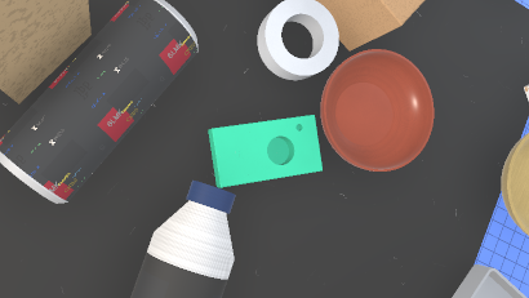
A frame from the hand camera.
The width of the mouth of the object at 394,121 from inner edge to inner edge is 8.5 cm.
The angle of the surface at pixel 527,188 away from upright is 90 degrees.
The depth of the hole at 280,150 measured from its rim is 1.1 cm.
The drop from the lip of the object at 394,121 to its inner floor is 2.3 cm.
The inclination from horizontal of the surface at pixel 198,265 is 1 degree.
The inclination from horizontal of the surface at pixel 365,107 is 0 degrees.
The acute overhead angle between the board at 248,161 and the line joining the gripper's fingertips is 8 degrees.
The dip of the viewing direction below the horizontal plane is 72 degrees.
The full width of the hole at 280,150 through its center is 2.1 cm.
